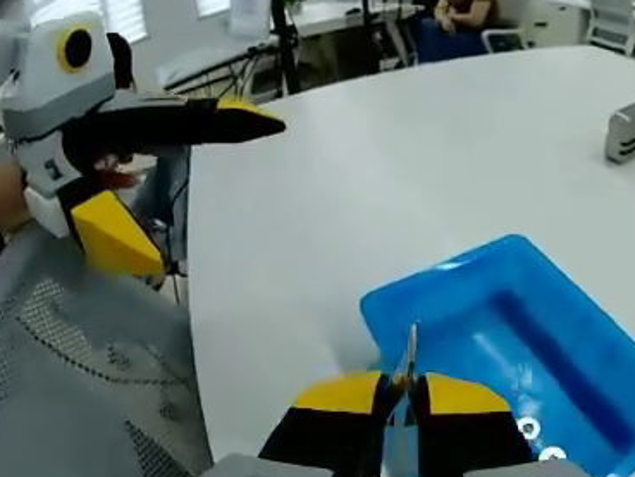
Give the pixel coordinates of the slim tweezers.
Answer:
[406,360]

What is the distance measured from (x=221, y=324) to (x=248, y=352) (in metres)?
0.040

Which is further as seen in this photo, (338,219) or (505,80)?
(505,80)

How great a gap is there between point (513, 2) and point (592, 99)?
1.622 meters

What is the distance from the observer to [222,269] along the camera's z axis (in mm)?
340

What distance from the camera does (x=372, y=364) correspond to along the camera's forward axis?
9.23 inches

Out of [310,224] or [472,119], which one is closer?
[310,224]

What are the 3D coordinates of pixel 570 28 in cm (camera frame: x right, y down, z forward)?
(196.7, -168.5, 202.7)

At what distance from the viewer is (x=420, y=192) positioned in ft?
1.209

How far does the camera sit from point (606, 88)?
1.637 ft

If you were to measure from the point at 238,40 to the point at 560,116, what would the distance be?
745 millimetres

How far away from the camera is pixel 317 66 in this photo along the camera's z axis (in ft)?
8.154

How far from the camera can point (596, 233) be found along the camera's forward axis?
0.859ft

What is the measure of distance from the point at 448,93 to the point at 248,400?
56.5cm

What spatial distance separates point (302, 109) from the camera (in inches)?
24.46

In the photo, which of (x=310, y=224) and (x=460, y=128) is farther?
(x=460, y=128)

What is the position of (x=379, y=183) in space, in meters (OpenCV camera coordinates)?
(0.068, -0.061, 0.395)

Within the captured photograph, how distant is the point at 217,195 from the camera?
447 mm
